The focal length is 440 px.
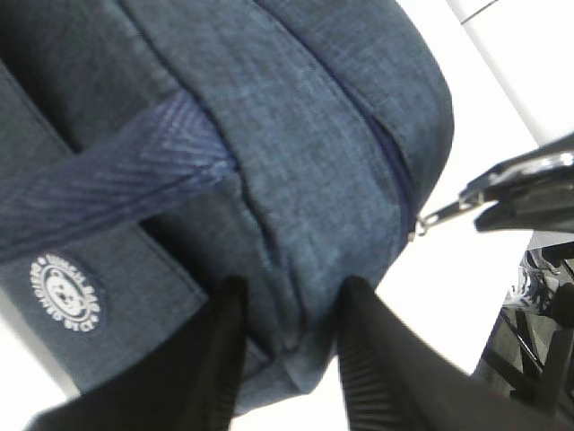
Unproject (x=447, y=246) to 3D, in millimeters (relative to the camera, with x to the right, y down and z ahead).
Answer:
(160, 45, 440)

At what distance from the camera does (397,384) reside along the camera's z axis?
0.230ft

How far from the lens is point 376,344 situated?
0.275 feet

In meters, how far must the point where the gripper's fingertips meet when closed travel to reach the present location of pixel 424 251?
0.326

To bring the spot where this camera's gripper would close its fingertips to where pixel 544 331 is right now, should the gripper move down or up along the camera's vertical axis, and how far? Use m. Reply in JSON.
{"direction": "down", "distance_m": 0.337}

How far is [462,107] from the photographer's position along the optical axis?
0.531 m

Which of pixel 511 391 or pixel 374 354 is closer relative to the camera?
pixel 374 354

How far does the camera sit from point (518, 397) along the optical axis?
1.244 metres

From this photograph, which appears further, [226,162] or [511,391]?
[511,391]

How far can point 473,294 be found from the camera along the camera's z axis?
0.441 meters

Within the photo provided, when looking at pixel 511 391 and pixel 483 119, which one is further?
pixel 511 391

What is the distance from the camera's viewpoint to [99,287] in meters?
0.147

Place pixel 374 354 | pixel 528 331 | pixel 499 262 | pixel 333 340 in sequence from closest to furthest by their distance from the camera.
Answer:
1. pixel 374 354
2. pixel 333 340
3. pixel 499 262
4. pixel 528 331

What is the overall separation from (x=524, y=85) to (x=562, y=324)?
25.52 inches

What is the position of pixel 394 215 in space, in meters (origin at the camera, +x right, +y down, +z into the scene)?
(0.029, 0.004, 0.121)

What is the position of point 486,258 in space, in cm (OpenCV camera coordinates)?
(21.1, 6.0, 47.0)

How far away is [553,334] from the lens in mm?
483

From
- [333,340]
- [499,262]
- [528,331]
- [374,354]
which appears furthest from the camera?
[528,331]

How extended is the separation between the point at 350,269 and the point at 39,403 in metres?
0.201

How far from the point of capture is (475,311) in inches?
17.10

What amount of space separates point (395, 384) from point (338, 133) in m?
0.062

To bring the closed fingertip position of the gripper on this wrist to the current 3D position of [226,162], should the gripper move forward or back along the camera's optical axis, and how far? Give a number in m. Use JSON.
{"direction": "back", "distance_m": 0.028}

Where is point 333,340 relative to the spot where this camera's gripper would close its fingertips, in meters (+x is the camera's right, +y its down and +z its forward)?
(0.010, 0.007, 0.001)

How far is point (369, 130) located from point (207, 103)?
0.046 m

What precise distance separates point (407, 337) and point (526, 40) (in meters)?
0.614

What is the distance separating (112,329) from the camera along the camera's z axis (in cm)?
15.6

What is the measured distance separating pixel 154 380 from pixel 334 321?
5.9 centimetres
